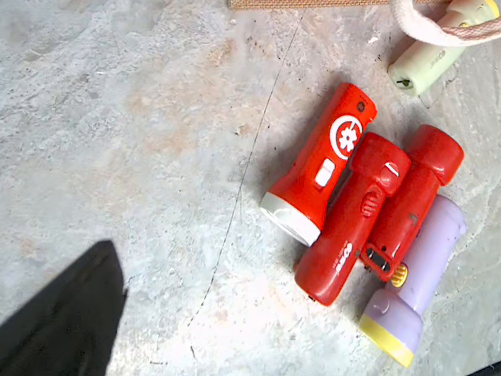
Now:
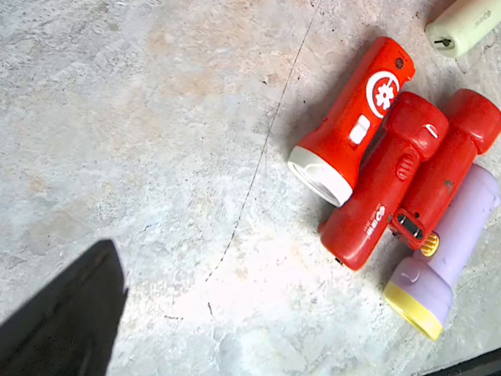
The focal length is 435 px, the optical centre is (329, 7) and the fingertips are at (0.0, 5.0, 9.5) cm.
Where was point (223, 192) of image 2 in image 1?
[201, 240]
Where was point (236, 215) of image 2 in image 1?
[214, 261]
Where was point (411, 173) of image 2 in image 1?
[376, 209]
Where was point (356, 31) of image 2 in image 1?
[321, 78]
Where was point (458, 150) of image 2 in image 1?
[422, 184]
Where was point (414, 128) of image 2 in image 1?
[377, 167]
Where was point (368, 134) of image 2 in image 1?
[333, 176]
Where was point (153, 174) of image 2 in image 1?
[134, 228]
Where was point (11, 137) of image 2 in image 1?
[2, 204]
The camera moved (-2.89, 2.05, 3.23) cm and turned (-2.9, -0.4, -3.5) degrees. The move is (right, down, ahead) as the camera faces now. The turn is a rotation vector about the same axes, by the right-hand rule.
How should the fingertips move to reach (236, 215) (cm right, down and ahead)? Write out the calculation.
In image 1: (214, 261)
Lens distortion: small
Without the rotation = (214, 261) rotated by (2.9, 0.4, 3.5) degrees = (206, 225)
Disparity in x = 206 - 236 = -30 px
Pixels from centre = 206 - 329 = -123 px
Depth = (focal length * move right - pixels from centre * move ahead) / disparity = (435 * (-2.89) - (-123) * 3.23) / (-30) = (-1257.15 - (-397.29)) / (-30) = -859.86 / (-30) = 28.7 cm
Right of the camera ≈ -6.2 cm
Down from the camera ≈ 12.9 cm
Offset = (right, down, depth) - fingertips = (-6.2, 12.9, 28.7) - (0.0, 5.0, 9.5) = (-6.2, 7.9, 19.2) cm
Between the fingers? no
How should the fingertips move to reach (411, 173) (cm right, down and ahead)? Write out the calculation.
In image 1: (376, 209)
Lens distortion: small
Without the rotation = (376, 209) rotated by (2.9, 0.4, 3.5) degrees = (367, 185)
Disparity in x = 367 - 411 = -44 px
Pixels from centre = 367 - 329 = 38 px
Depth = (focal length * move right - pixels from centre * move ahead) / disparity = (435 * (-2.89) - 38 * 3.23) / (-44) = (-1257.15 - 122.74) / (-44) = -1379.89 / (-44) = 31.4 cm
Right of the camera ≈ 5.9 cm
Down from the camera ≈ 11.2 cm
Offset = (right, down, depth) - fingertips = (5.9, 11.2, 31.4) - (0.0, 5.0, 9.5) = (5.9, 6.2, 21.9) cm
Between the fingers? no
